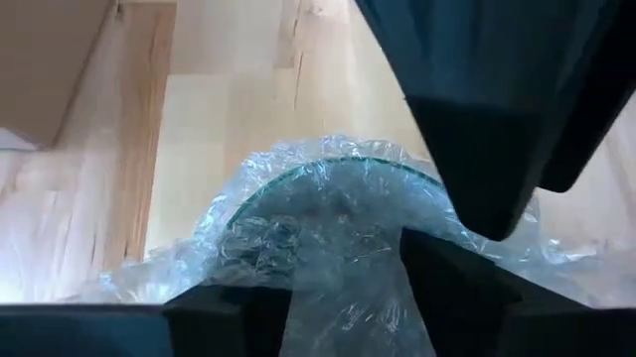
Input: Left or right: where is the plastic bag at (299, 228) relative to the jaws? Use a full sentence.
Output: From the hand's current position, the plastic bag is to the left.
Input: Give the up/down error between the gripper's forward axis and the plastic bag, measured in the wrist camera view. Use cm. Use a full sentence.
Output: Viewed through the wrist-mounted camera, the plastic bag is displaced vertically from the gripper's boresight by 0.6 cm up.
